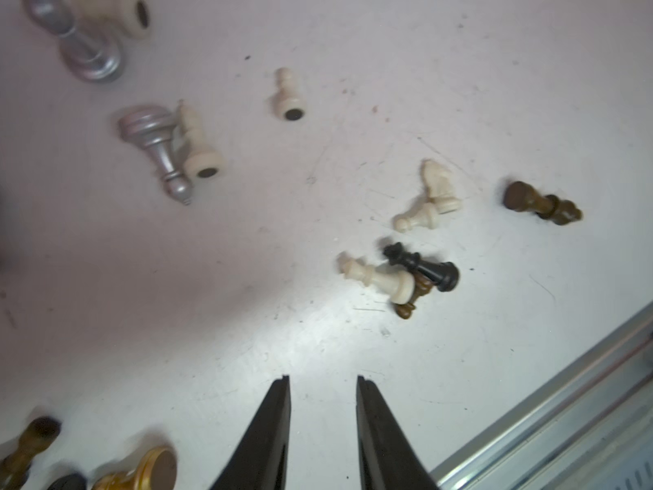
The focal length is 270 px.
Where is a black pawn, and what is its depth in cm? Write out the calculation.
Location: (440, 272)
Edge pixels: (388, 245), (457, 283)
Size in pixels = √((457 - 388)² + (283 - 245)²) = 79 px
Real size ≈ 4.5 cm
Distance = focal length · real size / size in pixels = 270 · 4.5 / 79 = 15.4 cm
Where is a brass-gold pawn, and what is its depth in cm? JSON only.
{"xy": [154, 473], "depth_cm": 13.7}
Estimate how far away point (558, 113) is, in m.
0.19
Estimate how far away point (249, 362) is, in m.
0.16
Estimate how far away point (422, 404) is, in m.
0.18
